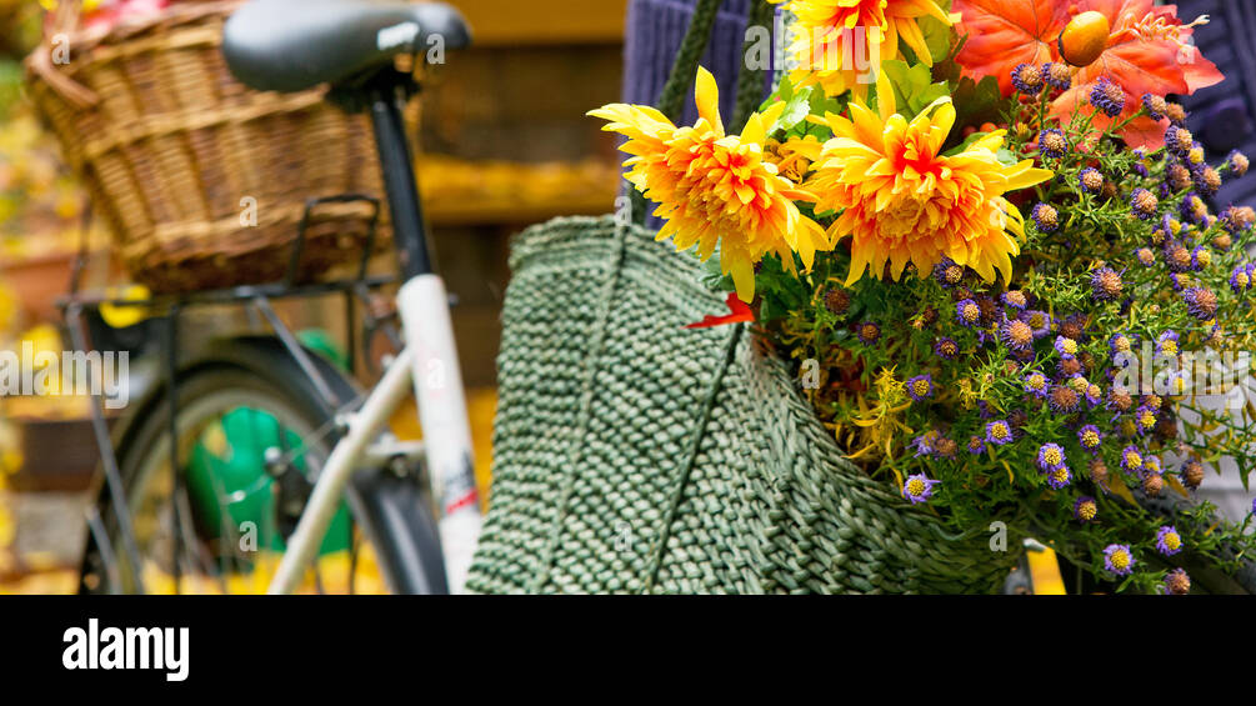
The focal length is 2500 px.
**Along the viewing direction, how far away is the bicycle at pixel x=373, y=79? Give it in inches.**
Approximately 78.8 in

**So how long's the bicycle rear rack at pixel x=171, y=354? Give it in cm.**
Approximately 41.9 cm

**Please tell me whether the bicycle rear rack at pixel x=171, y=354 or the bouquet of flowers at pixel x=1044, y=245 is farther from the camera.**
The bicycle rear rack

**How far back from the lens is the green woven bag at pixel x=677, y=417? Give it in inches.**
Approximately 54.8 in

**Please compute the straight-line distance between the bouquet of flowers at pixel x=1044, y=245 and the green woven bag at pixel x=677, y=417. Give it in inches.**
Approximately 10.4 in

